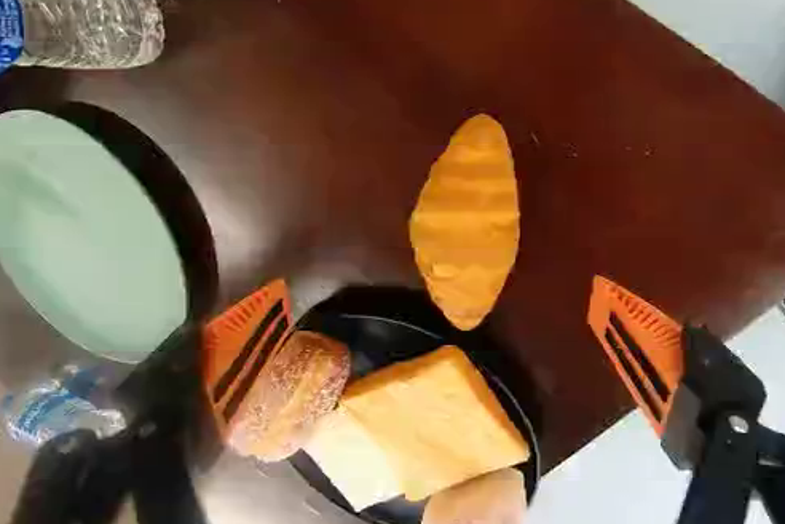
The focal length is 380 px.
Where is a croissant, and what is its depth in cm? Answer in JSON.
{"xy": [463, 226], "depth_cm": 21.7}
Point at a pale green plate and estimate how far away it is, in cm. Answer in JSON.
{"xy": [75, 238], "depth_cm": 36.3}
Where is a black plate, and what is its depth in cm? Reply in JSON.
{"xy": [370, 331], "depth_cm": 30.6}
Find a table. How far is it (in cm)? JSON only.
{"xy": [329, 19], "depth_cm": 23.5}
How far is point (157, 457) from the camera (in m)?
0.095
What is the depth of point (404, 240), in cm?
27.7
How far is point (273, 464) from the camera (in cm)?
41.8
